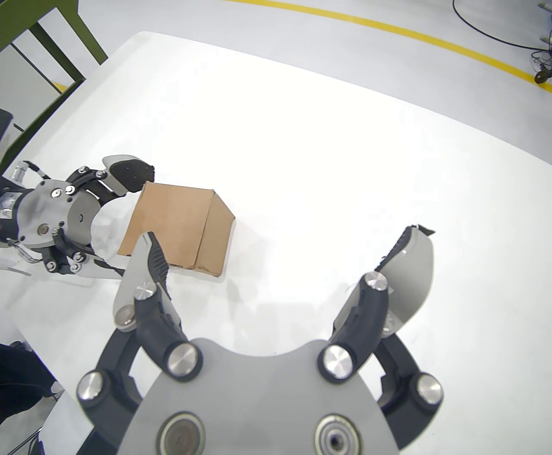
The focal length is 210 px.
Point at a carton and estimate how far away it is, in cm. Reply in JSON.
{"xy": [181, 228], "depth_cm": 19.8}
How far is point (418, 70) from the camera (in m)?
1.143
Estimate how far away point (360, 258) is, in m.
0.247
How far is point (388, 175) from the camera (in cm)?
27.6
